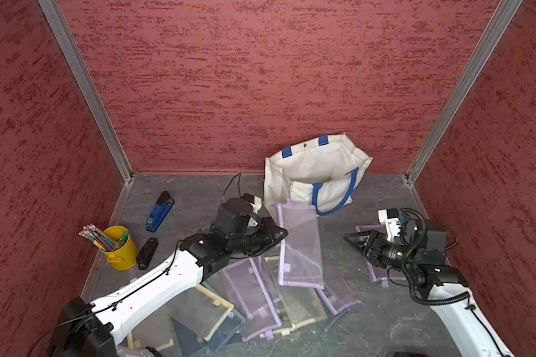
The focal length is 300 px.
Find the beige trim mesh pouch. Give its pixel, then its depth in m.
(209, 311), 0.848 m
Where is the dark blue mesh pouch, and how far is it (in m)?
(193, 346), 0.810 m
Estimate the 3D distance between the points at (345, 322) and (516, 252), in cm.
48.1
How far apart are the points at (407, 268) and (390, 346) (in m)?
0.323
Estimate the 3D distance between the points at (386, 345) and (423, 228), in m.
0.399
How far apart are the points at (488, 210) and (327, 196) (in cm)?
45.8
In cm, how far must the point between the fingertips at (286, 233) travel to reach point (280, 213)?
5.9
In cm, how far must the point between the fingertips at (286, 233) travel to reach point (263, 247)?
10.3
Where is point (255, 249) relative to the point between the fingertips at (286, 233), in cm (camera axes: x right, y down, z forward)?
-7.9, 2.6, -8.6
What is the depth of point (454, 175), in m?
1.015
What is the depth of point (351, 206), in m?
1.135
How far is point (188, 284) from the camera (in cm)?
53.9
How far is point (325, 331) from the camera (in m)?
0.816
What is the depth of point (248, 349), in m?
0.813
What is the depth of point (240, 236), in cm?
64.3
